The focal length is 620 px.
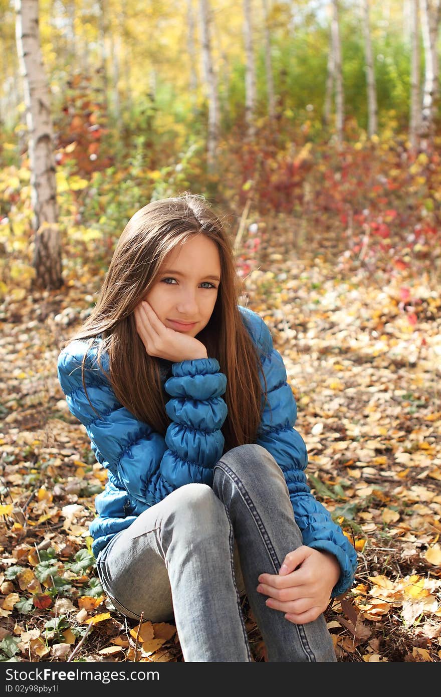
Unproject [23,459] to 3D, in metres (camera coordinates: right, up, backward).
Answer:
(-0.97, -0.54, -3.06)

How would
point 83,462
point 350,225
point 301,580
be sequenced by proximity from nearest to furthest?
1. point 301,580
2. point 83,462
3. point 350,225

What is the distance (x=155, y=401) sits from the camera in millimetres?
2006

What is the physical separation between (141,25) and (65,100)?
12.1 metres

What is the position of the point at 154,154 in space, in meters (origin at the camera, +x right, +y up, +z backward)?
(-0.86, 2.52, -8.09)

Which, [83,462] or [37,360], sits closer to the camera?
[83,462]

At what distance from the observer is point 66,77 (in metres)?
8.01

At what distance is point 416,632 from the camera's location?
1.98 m

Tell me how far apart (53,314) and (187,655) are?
3731 mm

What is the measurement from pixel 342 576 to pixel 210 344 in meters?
0.85

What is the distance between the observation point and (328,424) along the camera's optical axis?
11.4 ft

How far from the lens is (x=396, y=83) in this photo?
1393cm

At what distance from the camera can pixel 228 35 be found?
17297 millimetres

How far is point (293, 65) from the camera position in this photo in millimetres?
14992

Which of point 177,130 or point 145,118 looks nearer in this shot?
point 145,118

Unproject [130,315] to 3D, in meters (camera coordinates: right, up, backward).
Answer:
(-0.29, 0.11, -2.02)

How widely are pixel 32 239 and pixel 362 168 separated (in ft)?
13.4

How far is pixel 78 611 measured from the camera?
2119 millimetres

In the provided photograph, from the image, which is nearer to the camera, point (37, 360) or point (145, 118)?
point (37, 360)

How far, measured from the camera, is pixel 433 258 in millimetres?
5352

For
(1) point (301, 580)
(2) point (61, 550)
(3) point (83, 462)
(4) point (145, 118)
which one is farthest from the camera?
(4) point (145, 118)

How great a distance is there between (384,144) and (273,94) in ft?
18.4
